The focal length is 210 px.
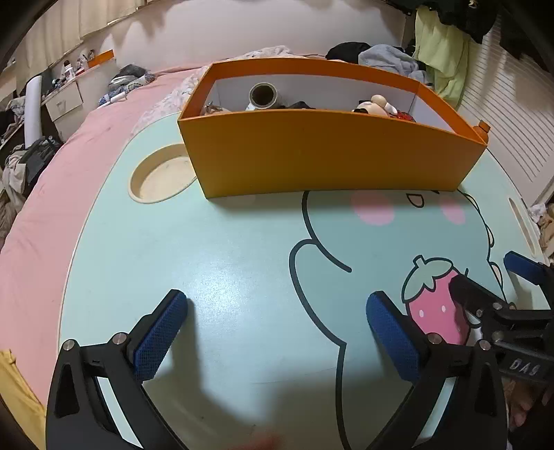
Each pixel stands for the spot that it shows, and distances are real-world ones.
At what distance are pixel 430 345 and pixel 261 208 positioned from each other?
13.2 cm

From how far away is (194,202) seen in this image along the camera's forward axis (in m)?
0.157

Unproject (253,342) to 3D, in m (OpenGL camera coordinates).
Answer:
(-0.011, -0.061, -0.104)

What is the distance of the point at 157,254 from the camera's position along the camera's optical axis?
132 millimetres

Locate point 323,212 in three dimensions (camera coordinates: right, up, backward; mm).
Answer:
(35, 12, -150)

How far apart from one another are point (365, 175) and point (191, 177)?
0.146 m

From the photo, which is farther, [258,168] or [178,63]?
[178,63]

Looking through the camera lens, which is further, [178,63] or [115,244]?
[178,63]

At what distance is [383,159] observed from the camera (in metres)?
0.133

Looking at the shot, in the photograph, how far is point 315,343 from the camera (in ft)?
0.339

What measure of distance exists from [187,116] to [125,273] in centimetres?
11.6

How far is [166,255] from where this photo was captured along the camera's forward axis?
13.2cm

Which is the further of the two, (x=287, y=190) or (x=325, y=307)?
(x=287, y=190)

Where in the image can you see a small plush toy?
[376, 104]

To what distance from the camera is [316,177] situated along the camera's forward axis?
0.489ft

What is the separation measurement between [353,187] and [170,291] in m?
0.148

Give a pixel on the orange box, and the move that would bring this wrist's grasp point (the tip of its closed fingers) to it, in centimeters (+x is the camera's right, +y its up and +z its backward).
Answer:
(332, 156), offset (3.8, 8.3, -0.1)

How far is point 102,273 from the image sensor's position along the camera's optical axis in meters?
0.122

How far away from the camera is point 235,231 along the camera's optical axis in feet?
0.466

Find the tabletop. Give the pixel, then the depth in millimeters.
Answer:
(242, 277), 125 millimeters
